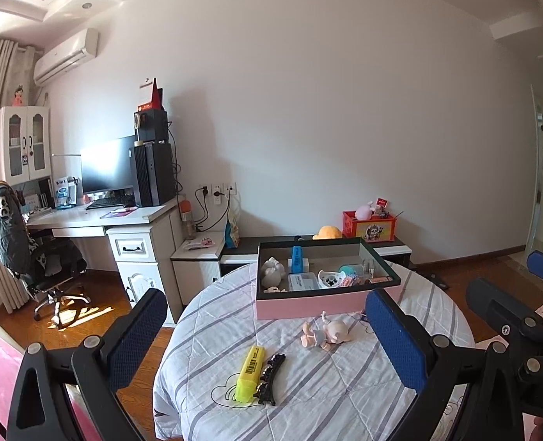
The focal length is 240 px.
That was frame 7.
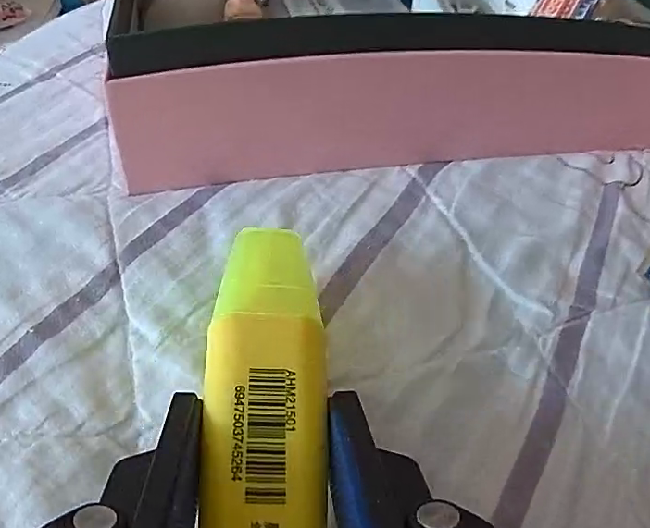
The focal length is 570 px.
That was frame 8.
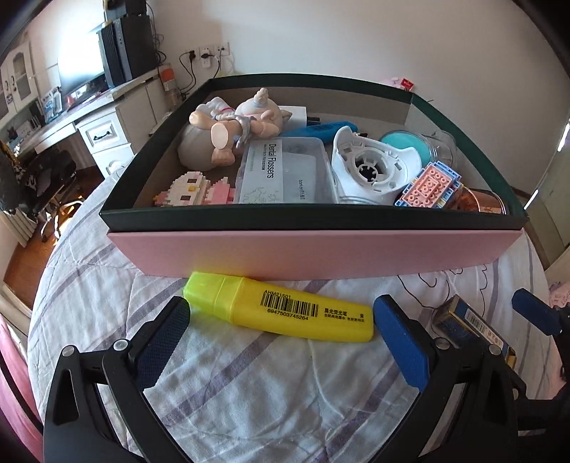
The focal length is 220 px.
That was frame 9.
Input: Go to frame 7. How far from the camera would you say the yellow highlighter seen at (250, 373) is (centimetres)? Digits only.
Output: 28.0
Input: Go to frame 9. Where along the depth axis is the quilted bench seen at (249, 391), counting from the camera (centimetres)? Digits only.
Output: 8.5
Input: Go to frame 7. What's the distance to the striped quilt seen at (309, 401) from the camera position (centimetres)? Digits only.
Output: 24.0
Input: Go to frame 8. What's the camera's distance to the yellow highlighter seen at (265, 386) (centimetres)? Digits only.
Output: 11.2
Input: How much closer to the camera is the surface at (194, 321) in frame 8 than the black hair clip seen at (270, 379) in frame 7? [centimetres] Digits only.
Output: 12.2
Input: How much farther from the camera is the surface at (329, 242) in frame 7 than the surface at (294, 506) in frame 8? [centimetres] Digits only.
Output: 52.9
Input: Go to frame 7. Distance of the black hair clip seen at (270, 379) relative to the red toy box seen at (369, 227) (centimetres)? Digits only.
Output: 135.1
